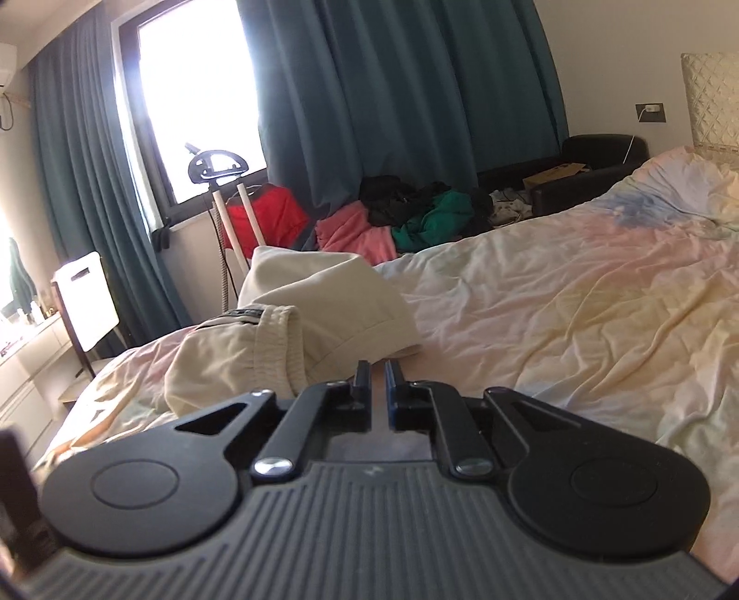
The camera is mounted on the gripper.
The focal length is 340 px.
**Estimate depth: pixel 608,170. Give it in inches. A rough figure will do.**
Pixel 608,170 sits about 41 in away.

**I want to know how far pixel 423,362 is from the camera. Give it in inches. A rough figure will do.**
Maybe 16 in.

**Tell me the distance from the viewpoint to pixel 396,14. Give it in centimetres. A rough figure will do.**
137 cm or so.

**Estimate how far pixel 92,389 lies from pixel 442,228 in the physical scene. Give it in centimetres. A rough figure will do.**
It comes to 115 cm.

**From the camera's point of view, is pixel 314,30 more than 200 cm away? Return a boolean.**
False

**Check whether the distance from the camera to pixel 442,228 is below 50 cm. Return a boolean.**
False

